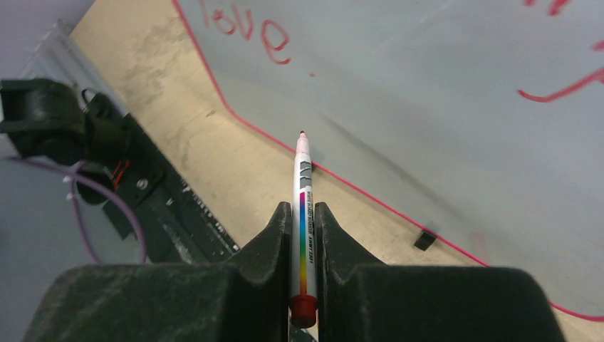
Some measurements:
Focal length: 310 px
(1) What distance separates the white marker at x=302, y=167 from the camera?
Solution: 17.2 cm.
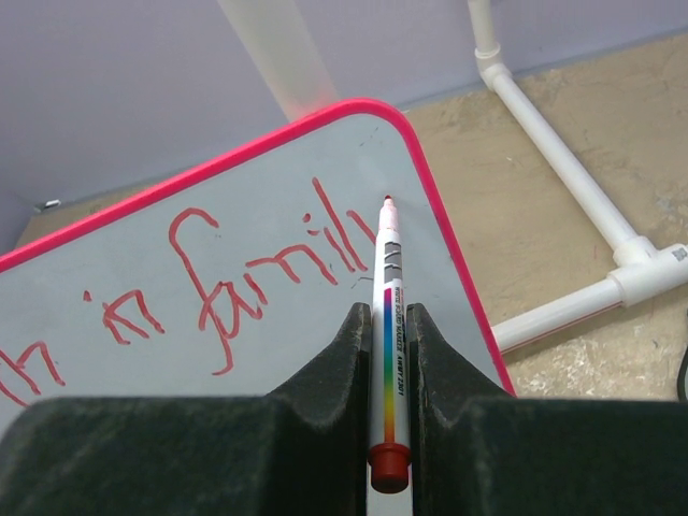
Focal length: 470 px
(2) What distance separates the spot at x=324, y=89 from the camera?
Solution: 19.4 cm.
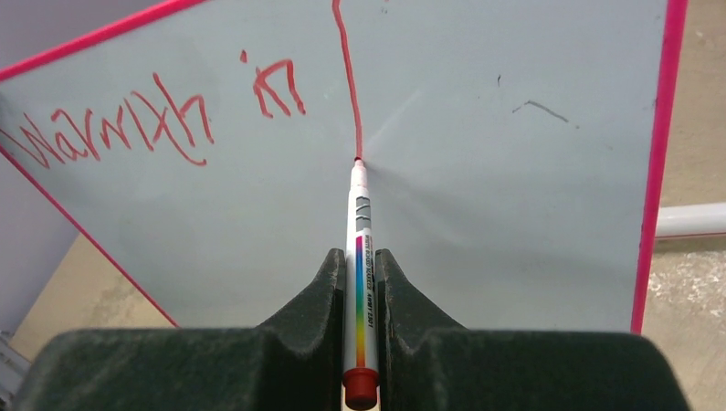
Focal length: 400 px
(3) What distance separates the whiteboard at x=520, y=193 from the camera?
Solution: 19.3 cm.
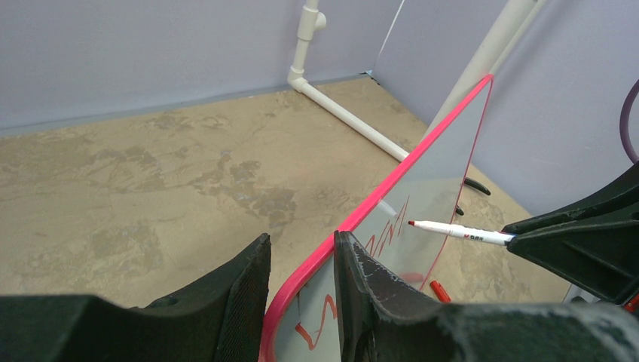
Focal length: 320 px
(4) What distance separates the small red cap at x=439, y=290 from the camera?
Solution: 51.1 cm.
